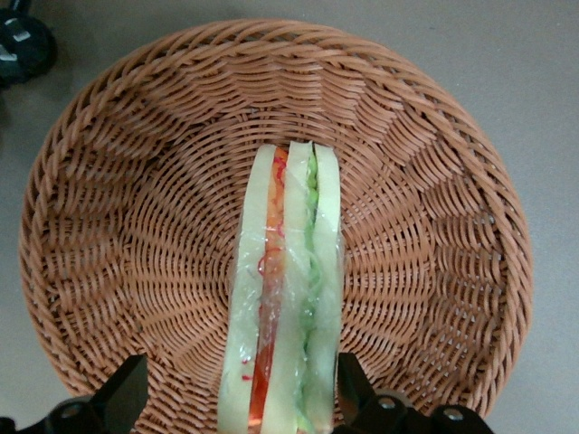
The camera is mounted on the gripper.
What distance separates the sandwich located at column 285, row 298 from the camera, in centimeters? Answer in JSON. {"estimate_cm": 14.9}
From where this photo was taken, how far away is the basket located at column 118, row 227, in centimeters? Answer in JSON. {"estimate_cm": 24.1}
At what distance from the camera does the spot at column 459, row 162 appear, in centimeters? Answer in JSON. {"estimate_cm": 17.4}
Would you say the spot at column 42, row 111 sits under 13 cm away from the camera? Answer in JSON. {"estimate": false}
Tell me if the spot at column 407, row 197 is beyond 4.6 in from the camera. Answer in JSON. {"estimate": true}
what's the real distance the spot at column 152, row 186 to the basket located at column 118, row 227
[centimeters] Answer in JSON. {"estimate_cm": 3.9}
